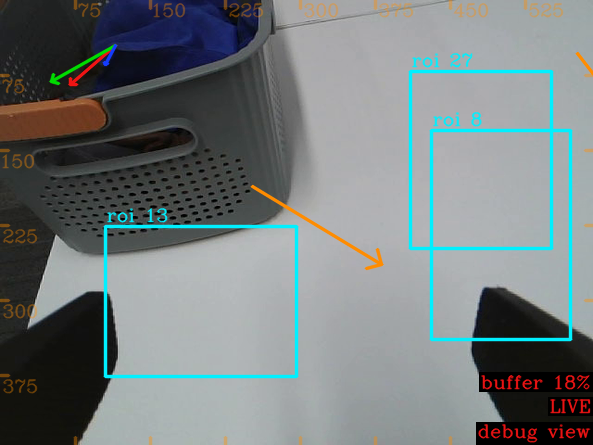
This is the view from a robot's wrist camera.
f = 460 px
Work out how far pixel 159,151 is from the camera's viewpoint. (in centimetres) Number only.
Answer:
35.0
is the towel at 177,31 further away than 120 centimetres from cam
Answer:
No
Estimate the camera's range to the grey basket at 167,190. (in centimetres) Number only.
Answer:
38.2
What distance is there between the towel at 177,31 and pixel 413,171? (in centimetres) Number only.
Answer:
32.3
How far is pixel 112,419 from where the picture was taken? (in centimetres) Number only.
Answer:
35.3
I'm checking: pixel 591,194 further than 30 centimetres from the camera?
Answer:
Yes
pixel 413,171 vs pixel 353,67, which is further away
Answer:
pixel 353,67
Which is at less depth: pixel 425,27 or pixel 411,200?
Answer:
pixel 411,200
